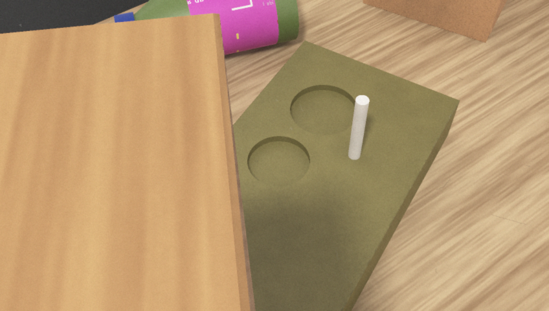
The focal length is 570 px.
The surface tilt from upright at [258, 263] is 90 degrees.
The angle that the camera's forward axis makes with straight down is 37 degrees.
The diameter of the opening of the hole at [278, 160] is 4 centimeters.
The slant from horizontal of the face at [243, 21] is 64 degrees.
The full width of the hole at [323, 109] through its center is 4 centimeters.
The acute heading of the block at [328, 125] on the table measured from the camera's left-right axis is 59 degrees.
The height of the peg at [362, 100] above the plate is 5 centimeters.
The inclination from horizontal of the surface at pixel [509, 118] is 0 degrees.
